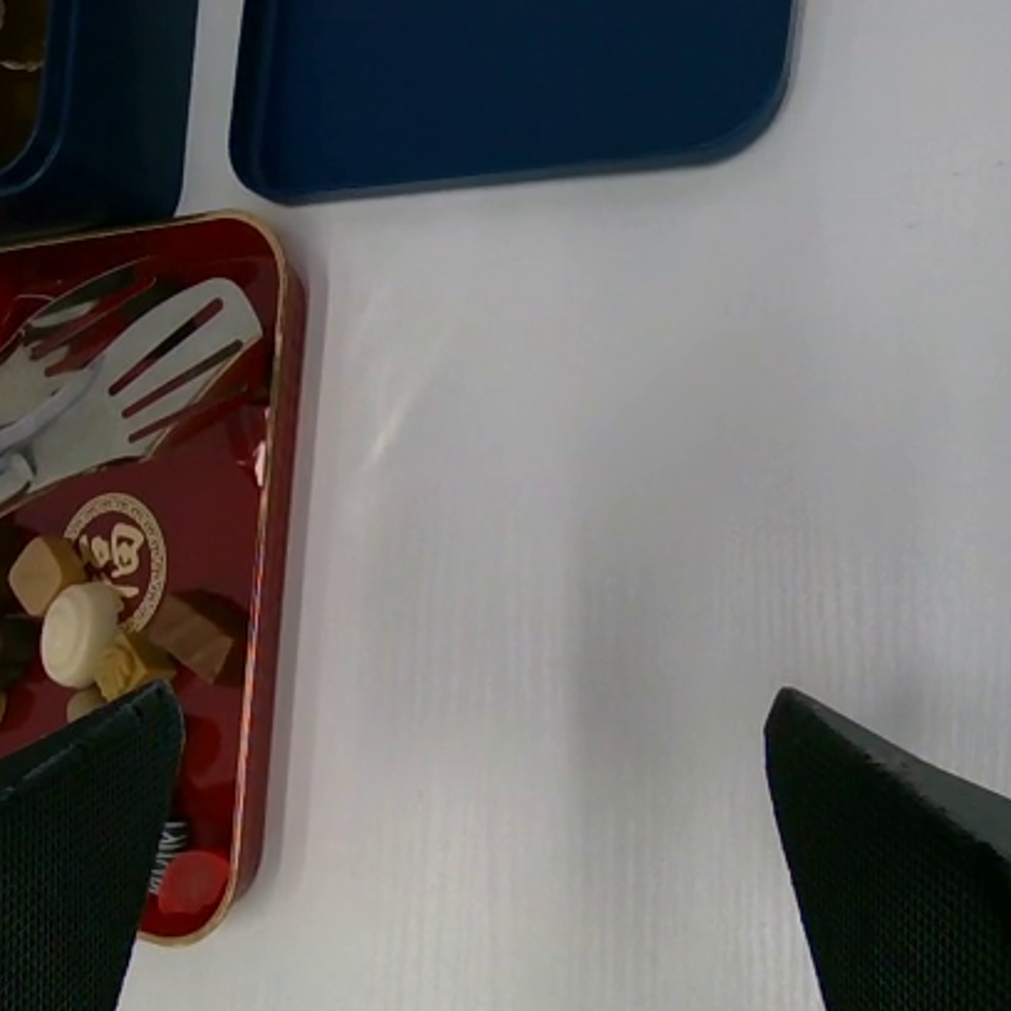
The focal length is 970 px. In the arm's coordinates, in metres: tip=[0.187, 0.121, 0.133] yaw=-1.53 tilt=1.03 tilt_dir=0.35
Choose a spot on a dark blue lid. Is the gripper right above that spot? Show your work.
Dark blue lid: at (360, 92)
Spot straight below the gripper: (691, 696)
Offset right in the picture ≈ -0.105 m
Offset up in the picture ≈ 0.195 m
Picture right, in the arm's axes = (cos(yaw), sin(yaw)) = (cos(-1.53), sin(-1.53)) = (0.041, -0.999)
Picture up, in the arm's axes = (-sin(yaw), cos(yaw)) = (0.999, 0.041)
Move = offset right · picture right + offset up · picture up = -0.105 · (0.041, -0.999) + 0.195 · (0.999, 0.041) = (0.191, 0.113) m
Target = tip + move = (0.187, 0.121) + (0.191, 0.113) = (0.378, 0.234) m
Distance to move = √(0.191² + 0.113²) = 0.222 m
Lined up (within 0.02 m)? 0.222 ≥ 0.02, so no
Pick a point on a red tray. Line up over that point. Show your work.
Red tray: at (199, 496)
Spot straight below the gripper: (691, 696)
Offset right in the picture ≈ -0.171 m
Offset up in the picture ≈ 0.067 m
Picture right, in the arm's axes = (cos(yaw), sin(yaw)) = (cos(-1.53), sin(-1.53)) = (0.041, -0.999)
Picture up, in the arm's axes = (-sin(yaw), cos(yaw)) = (0.999, 0.041)
Move = offset right · picture right + offset up · picture up = -0.171 · (0.041, -0.999) + 0.067 · (0.999, 0.041) = (0.060, 0.174) m
Target = tip + move = (0.187, 0.121) + (0.060, 0.174) = (0.247, 0.295) m
Distance to move = √(0.060² + 0.174²) = 0.184 m
Lined up already (within 0.02 m)? 0.184 ≥ 0.02, so no
